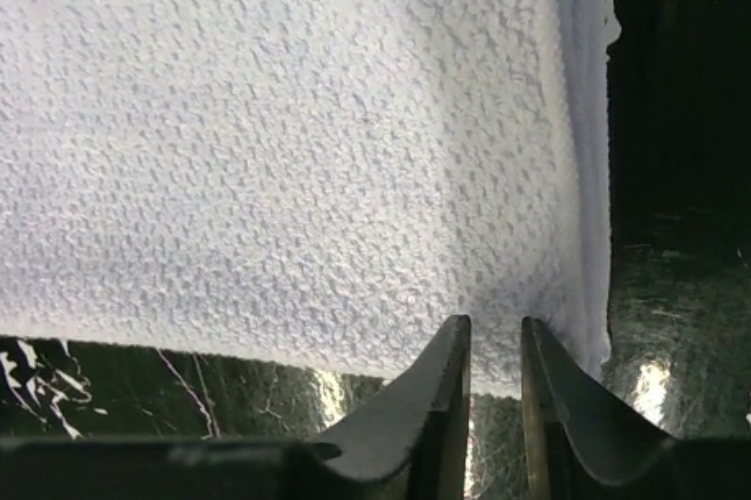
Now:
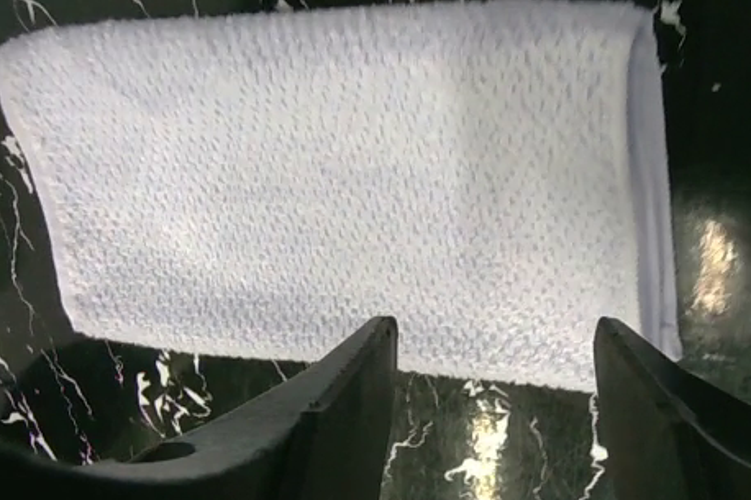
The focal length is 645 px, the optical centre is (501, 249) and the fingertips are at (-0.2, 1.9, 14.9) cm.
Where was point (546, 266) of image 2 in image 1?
[445, 227]
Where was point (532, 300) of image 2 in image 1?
[427, 271]
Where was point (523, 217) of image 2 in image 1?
[411, 158]
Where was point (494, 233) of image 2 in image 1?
[372, 181]
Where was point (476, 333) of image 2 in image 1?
[351, 317]
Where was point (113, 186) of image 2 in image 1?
out of view
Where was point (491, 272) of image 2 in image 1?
[372, 232]
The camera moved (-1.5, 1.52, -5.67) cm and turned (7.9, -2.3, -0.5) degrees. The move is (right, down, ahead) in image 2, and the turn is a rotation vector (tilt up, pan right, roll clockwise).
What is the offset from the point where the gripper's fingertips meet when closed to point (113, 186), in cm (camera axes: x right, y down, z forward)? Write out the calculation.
Same point in image 1: out of view, so can't triangulate
Depth by eye ≈ 24.8 cm
Right of the camera ≈ -15.1 cm
Down from the camera ≈ -2.5 cm
From the fingertips = (right, down, depth) - fingertips = (-15.1, -2.5, 24.8) - (-0.2, 1.9, 14.9) = (-14.9, -4.4, 9.9) cm
Between the fingers? no
